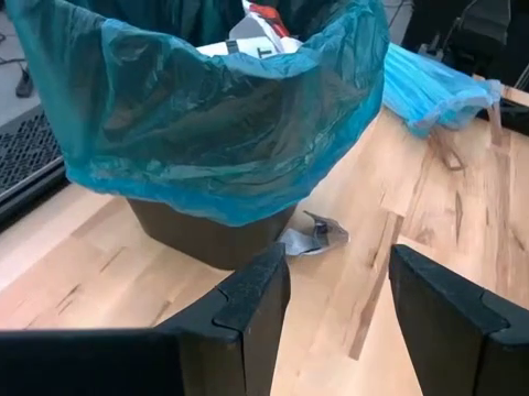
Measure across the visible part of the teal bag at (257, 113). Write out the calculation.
True span ≈ 24.4 cm
Endpoints: (45, 113), (376, 113)
Apparent span = 376 - 45 = 331 px
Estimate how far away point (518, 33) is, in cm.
224.4
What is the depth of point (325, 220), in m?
0.399
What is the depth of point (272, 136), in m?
0.201
